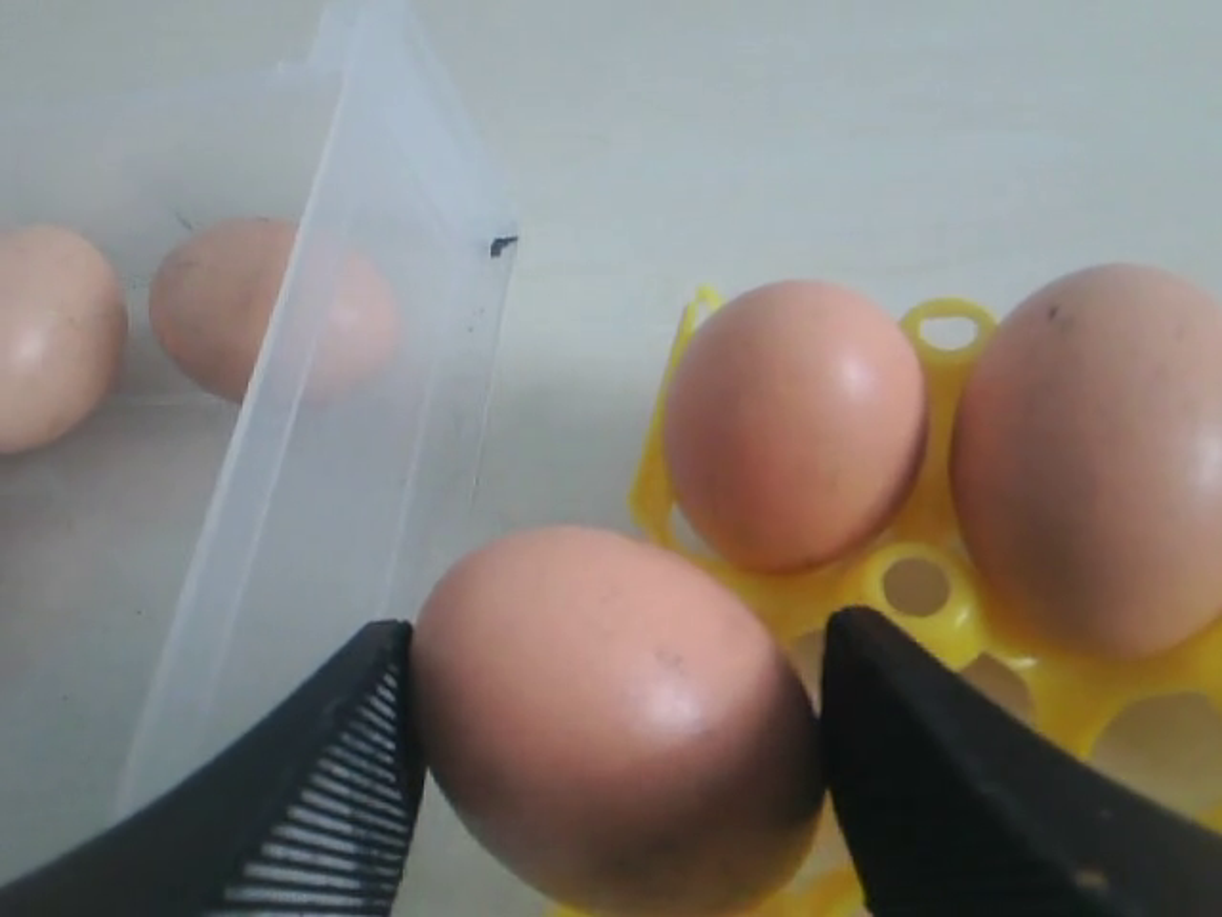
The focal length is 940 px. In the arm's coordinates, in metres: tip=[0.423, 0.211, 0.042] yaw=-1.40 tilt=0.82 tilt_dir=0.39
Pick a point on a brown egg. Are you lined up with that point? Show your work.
Brown egg: at (611, 734)
Spot straight below the gripper: (619, 686)
Offset right in the image ≈ 0.004 m
Offset up in the image ≈ -0.009 m
Image right, in the arm's axes = (cos(yaw), sin(yaw)) = (cos(-1.40), sin(-1.40)) = (0.170, -0.985)
Image up, in the arm's axes = (-sin(yaw), cos(yaw)) = (0.985, 0.170)
Move = offset right * image right + offset up * image up = 0.004 * (0.170, -0.985) + (-0.009) * (0.985, 0.170) = (-0.008, -0.005) m
Goal = tip + move = (0.423, 0.211) + (-0.008, -0.005) = (0.415, 0.206) m
Distance to move = sqrt((-0.008)^2 + (-0.005)^2) = 0.009 m
Lined up (within 0.02 m)? 0.009 < 0.02, so yes
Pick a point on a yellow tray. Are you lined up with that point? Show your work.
Yellow tray: at (921, 583)
Spot straight below the gripper: (619, 686)
Offset right in the image ≈ 0.041 m
Offset up in the image ≈ 0.017 m
Image right, in the arm's axes = (cos(yaw), sin(yaw)) = (cos(-1.40), sin(-1.40)) = (0.170, -0.985)
Image up, in the arm's axes = (-sin(yaw), cos(yaw)) = (0.985, 0.170)
Move = offset right * image right + offset up * image up = 0.041 * (0.170, -0.985) + 0.017 * (0.985, 0.170) = (0.024, -0.037) m
Goal = tip + move = (0.423, 0.211) + (0.024, -0.037) = (0.447, 0.174) m
Distance to move = sqrt(0.024^2 + (-0.037)^2) = 0.044 m
Lined up (within 0.02 m)? 0.044 >= 0.02, so no
